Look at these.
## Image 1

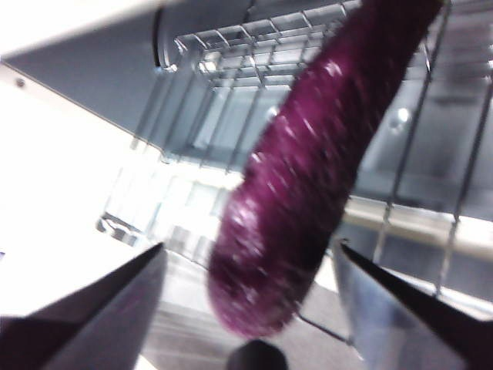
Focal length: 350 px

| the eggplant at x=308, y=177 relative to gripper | Right: 1.8 cm, up: 3.4 cm, back: 1.1 cm |
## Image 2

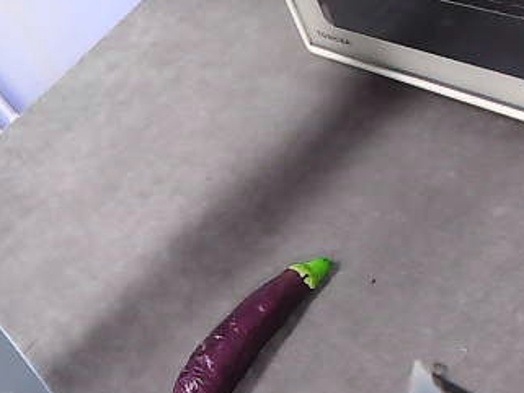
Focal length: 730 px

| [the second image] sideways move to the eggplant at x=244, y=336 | Right: 6.0 cm |
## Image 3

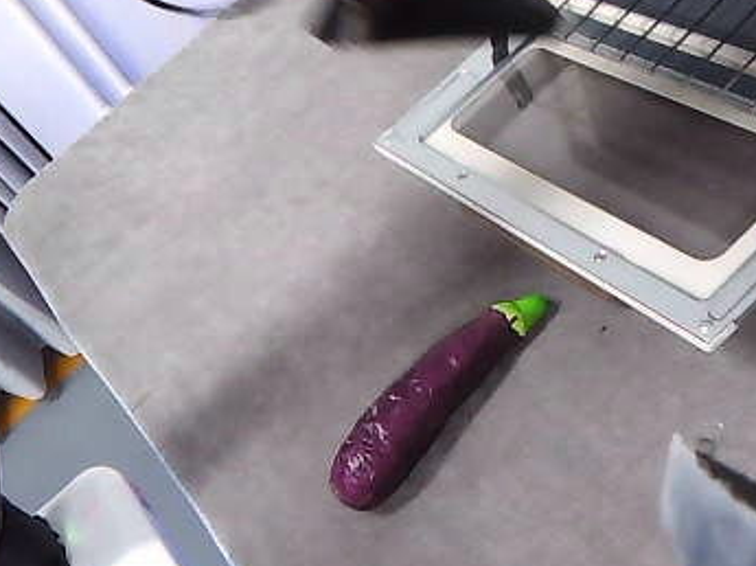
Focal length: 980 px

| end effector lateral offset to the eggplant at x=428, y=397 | Right: 5.2 cm |
